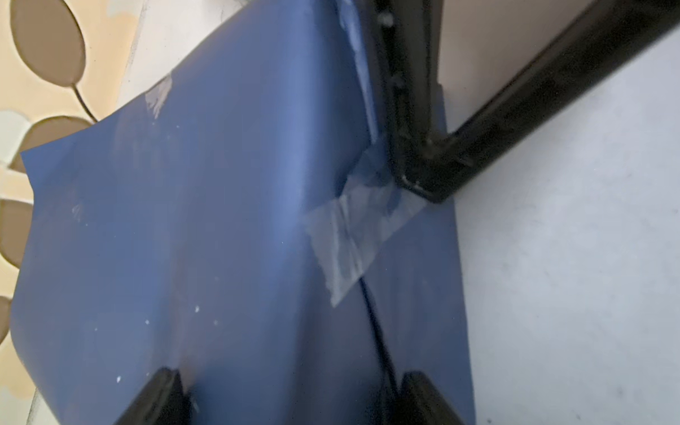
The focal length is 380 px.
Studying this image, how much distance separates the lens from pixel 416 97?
0.306ft

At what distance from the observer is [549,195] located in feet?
0.40

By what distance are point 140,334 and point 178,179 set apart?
4.7cm

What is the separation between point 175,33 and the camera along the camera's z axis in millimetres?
334

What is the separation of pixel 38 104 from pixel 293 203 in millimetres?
464

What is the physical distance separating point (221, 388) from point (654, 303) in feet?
0.35

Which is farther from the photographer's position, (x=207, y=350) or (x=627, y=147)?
(x=627, y=147)

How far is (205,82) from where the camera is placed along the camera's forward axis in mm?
116

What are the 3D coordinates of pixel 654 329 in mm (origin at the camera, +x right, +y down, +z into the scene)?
(76, 26, 105)

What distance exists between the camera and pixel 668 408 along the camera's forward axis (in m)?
0.10

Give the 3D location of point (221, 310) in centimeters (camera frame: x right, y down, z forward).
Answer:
(-2.9, 2.2, 9.1)

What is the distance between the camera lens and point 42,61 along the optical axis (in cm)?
38.0

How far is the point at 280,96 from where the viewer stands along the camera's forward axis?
0.296ft

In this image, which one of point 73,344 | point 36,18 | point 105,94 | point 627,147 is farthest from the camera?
point 105,94

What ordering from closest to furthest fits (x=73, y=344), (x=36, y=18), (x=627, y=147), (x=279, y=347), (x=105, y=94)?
(x=279, y=347) → (x=627, y=147) → (x=73, y=344) → (x=36, y=18) → (x=105, y=94)

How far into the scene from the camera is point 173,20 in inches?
13.64

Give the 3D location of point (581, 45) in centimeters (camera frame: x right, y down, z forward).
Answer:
(4.1, -2.7, 6.8)

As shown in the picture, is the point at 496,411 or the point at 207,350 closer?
the point at 207,350

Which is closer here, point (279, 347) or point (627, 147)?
point (279, 347)

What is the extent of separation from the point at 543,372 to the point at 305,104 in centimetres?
9.6

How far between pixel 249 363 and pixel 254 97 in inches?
2.39

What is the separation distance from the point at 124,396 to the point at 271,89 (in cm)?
9.9

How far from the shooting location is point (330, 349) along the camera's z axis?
0.273 ft
